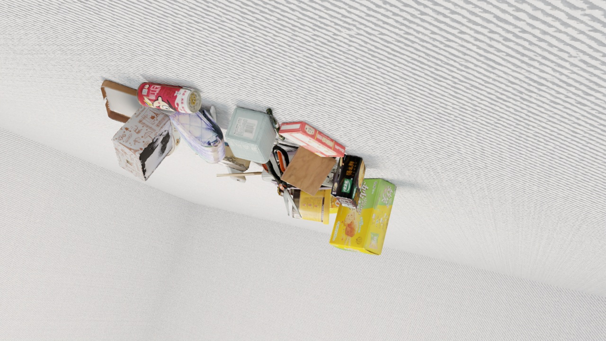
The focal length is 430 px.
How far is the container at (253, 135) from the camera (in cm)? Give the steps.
Opposite edges: (257, 111), (244, 159)
Actual span parallel to the image plane: about 11.3 cm
Span in pixels = sqrt((257 - 244)^2 + (159 - 111)^2) = 50 px
Depth = focal length * actual span / span in pixels = 430 * 11.3 / 50 = 97.2 cm
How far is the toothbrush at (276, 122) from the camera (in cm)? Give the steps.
Opposite edges: (268, 107), (281, 141)
Actual span parallel to the image plane: about 8.1 cm
Span in pixels = sqrt((281 - 268)^2 + (141 - 107)^2) = 36 px
Depth = focal length * actual span / span in pixels = 430 * 8.1 / 36 = 96.8 cm
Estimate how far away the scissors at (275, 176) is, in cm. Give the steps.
Opposite edges: (275, 144), (299, 218)
Actual span parallel to the image plane: about 20.7 cm
Span in pixels = sqrt((299 - 275)^2 + (218 - 144)^2) = 78 px
Depth = focal length * actual span / span in pixels = 430 * 20.7 / 78 = 114.1 cm
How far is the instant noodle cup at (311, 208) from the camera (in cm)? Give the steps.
Opposite edges: (293, 200), (330, 200)
Actual span parallel to the image plane: about 11.2 cm
Span in pixels = 330 - 293 = 37 px
Depth = focal length * actual span / span in pixels = 430 * 11.2 / 37 = 130.2 cm
